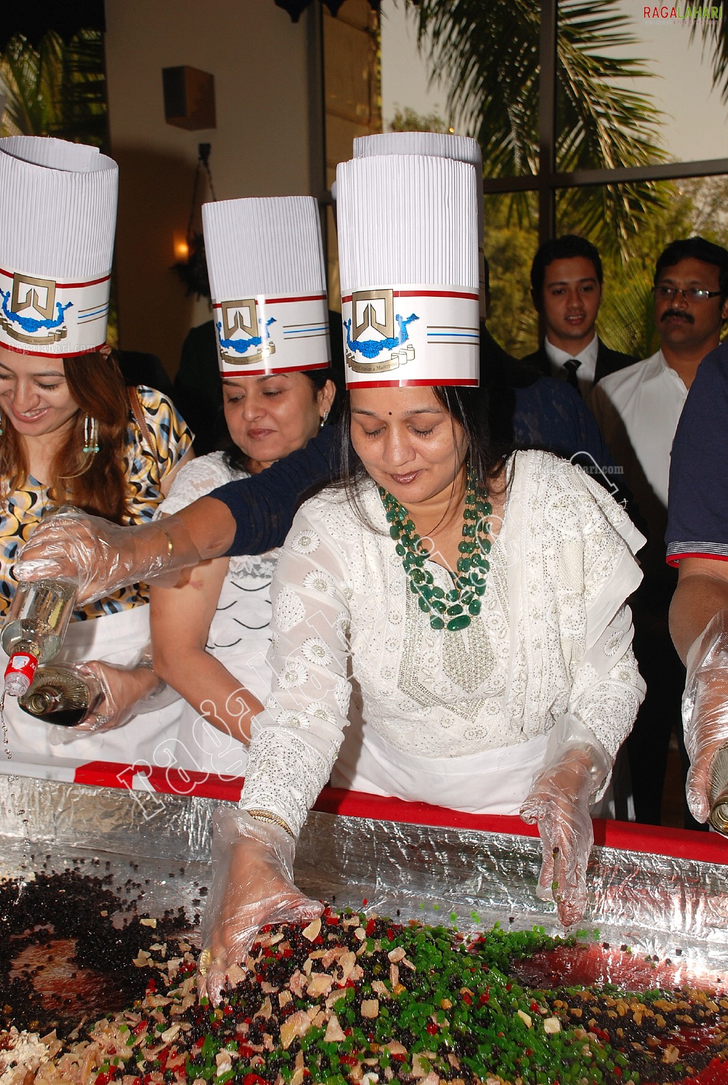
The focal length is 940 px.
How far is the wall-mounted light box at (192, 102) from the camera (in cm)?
470.7
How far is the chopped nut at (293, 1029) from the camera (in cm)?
109.7
